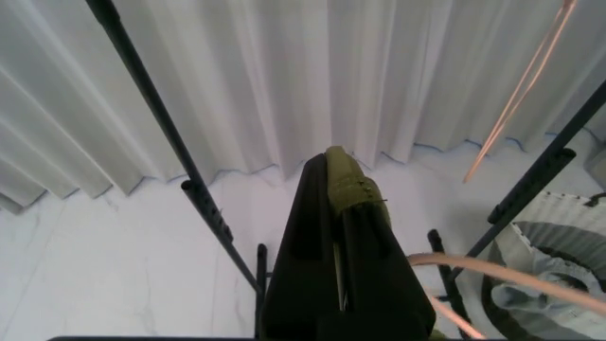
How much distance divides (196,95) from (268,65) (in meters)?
0.327

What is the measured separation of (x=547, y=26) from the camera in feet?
3.378

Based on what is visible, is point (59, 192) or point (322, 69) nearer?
point (322, 69)

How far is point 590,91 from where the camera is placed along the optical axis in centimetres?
129.3

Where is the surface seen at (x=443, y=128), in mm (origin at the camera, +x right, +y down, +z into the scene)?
(665, -199, 1439)

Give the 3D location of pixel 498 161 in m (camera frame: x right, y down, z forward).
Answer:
(0.966, -0.045, 1.500)

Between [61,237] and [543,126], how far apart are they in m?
2.275

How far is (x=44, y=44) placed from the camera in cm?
97.4

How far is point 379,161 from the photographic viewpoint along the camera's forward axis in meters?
1.549

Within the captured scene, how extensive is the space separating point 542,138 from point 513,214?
3.467 feet

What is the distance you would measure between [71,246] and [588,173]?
7.891 feet

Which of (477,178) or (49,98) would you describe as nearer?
(49,98)

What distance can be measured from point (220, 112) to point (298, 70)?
365 millimetres

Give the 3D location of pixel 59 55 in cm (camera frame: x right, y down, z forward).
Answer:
(-80.5, -38.2, 100.7)

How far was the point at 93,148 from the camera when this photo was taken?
1.277 meters

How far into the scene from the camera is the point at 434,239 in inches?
49.42

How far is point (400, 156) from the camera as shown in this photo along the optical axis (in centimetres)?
151.3

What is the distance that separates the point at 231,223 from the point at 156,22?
83.7 cm

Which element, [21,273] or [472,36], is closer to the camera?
[472,36]

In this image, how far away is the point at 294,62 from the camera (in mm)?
1124

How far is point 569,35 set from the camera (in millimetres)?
1061
